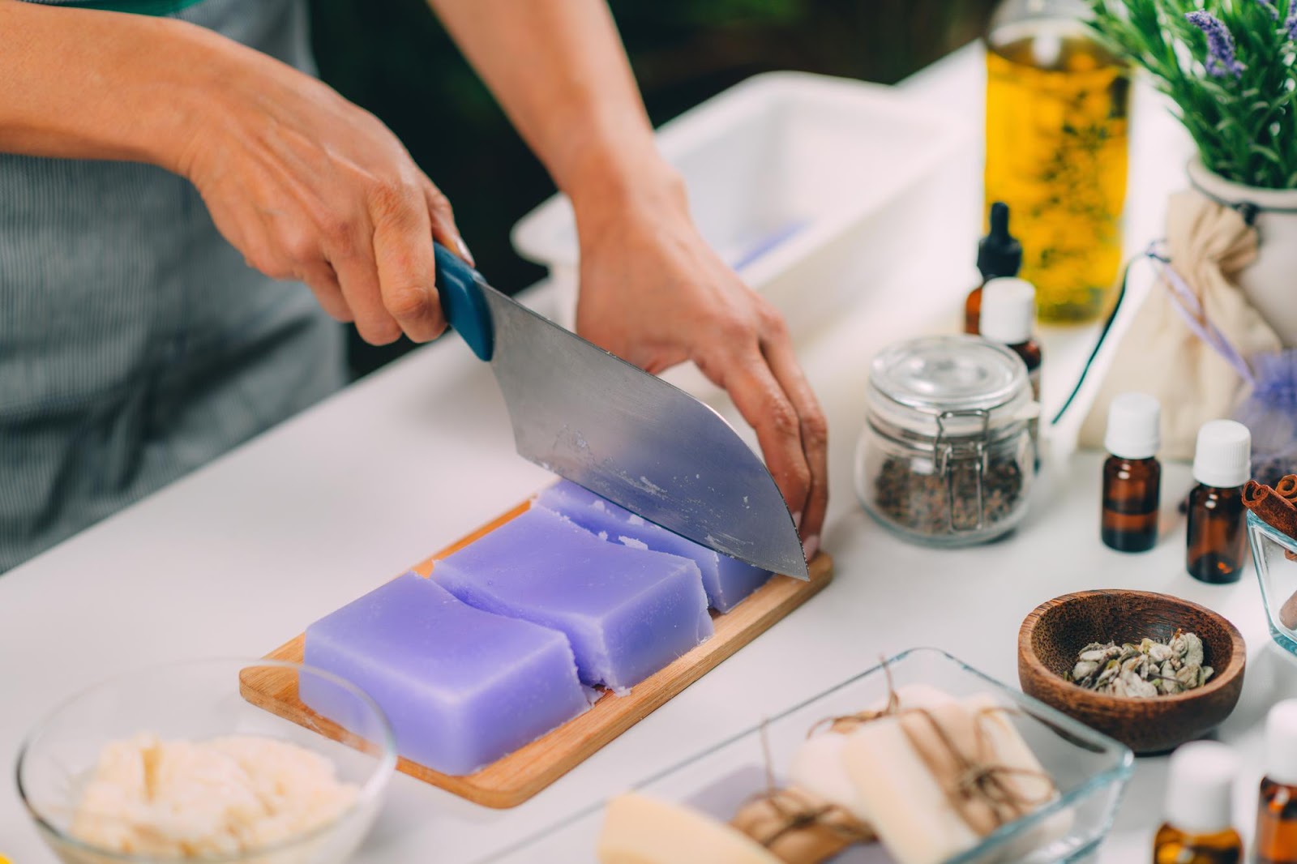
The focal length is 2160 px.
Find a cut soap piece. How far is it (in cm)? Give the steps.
Pixel: (444, 675)
Opposite edges: (306, 641), (587, 706)
Span in the image = sqrt((587 - 306)**2 + (706 - 641)**2) = 288 px
Physical span ~ 11.1 cm
Depth = focal length * physical span / span in the image = 2160 * 11.1 / 288 = 83.2 cm
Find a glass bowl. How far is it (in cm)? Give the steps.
Pixel: (199, 719)
Opposite edges: (19, 750), (393, 753)
Span in the image = sqrt((393 - 19)**2 + (753 - 750)**2) = 374 px
Physical span ~ 13.6 cm
Depth = focal length * physical span / span in the image = 2160 * 13.6 / 374 = 78.5 cm
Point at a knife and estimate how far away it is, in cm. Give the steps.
Pixel: (622, 428)
Opposite edges: (438, 288), (808, 576)
Span in the image = sqrt((808 - 438)**2 + (576 - 288)**2) = 469 px
Physical span ~ 19.9 cm
Depth = focal length * physical span / span in the image = 2160 * 19.9 / 469 = 91.7 cm
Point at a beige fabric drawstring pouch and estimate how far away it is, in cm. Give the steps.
Pixel: (1188, 328)
Opposite edges: (1162, 455), (1227, 207)
Span in the image = sqrt((1227 - 1162)**2 + (455 - 207)**2) = 256 px
Physical span ~ 11.6 cm
Depth = focal length * physical span / span in the image = 2160 * 11.6 / 256 = 97.9 cm
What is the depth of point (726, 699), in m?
0.868
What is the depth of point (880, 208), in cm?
113.3
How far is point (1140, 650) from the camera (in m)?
0.823
